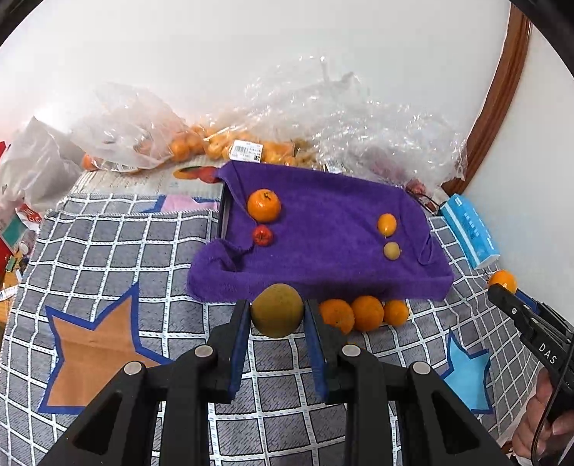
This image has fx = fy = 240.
Quick one: depth of the oval orange fruit at x=387, y=223? Round it. Answer in a sentence.

The oval orange fruit at x=387, y=223 has a depth from the camera of 34 cm.

I'd like the distance from the camera to the greenish-brown fruit at x=276, y=315. Round it. Answer in a sentence.

The distance from the camera to the greenish-brown fruit at x=276, y=315 is 11 cm.

Estimate depth: the small red fruit at x=262, y=235. Round it. Answer in a sentence.

From where the picture was taken, the small red fruit at x=262, y=235 is about 27 cm away.

From the camera's viewpoint, is the spot at x=96, y=175 closer in than the checked blanket at x=118, y=256? Write 1 for yes and 0 for no.

0

In this image, is the tangerine at x=264, y=205 over 13 cm away from the camera? Write 1 for yes and 0 for no.

1

Determine whether the small green-brown fruit at x=391, y=250 is located at a distance greater than 70 cm from the camera. Write 1 for yes and 0 for no.

0

whether the spot at x=167, y=222 is farther from the viewer than the spot at x=215, y=374
Write 1 for yes and 0 for no.

1

Between the spot at x=254, y=374 and the spot at x=197, y=113, which is further from where the shot was taken? Answer in a sentence.

Between the spot at x=254, y=374 and the spot at x=197, y=113, the one that lies farther from the camera is the spot at x=197, y=113.

